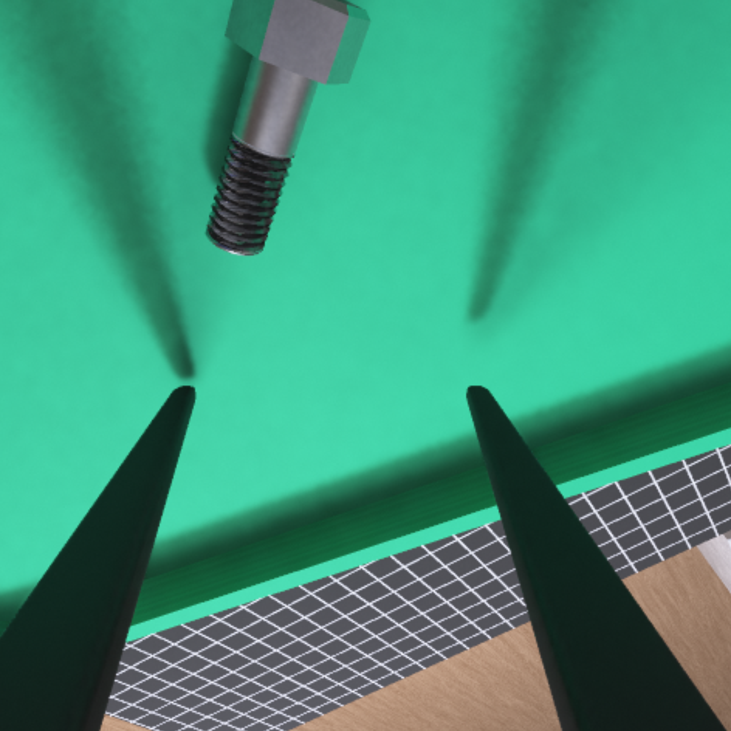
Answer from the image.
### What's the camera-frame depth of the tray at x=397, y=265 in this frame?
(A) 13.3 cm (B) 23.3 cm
A

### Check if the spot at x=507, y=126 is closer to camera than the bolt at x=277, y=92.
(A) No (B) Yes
A

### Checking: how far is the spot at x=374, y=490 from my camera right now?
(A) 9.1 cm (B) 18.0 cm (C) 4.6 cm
B

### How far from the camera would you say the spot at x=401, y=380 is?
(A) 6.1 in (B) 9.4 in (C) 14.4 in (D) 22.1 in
A

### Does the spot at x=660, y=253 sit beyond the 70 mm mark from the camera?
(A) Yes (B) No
A

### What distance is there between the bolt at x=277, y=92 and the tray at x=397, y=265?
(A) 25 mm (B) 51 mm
B

